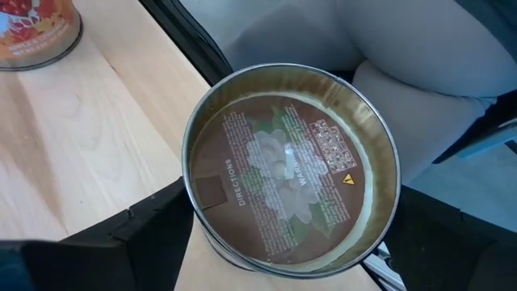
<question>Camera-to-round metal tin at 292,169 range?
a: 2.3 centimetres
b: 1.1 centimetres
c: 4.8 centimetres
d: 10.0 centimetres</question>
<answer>d: 10.0 centimetres</answer>
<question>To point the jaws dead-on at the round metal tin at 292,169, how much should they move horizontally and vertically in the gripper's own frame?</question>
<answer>right 0.2 centimetres; up 1.4 centimetres</answer>
